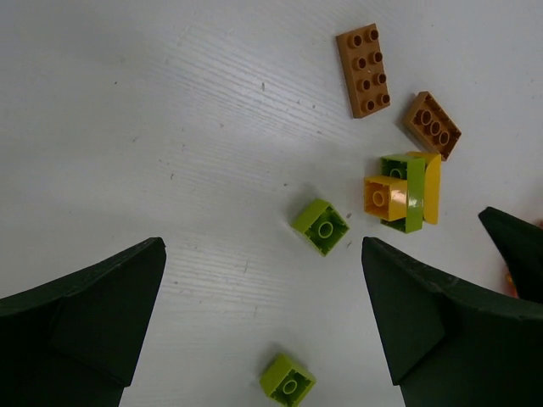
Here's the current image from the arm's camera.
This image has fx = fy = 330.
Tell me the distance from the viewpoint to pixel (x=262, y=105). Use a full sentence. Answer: The depth of pixel (x=262, y=105) is 233 millimeters.
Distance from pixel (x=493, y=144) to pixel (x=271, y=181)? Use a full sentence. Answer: The vector from pixel (x=271, y=181) to pixel (x=493, y=144) has a length of 266 millimeters.
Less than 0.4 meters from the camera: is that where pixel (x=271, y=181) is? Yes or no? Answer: Yes
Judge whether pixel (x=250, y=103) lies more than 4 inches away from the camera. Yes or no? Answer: Yes
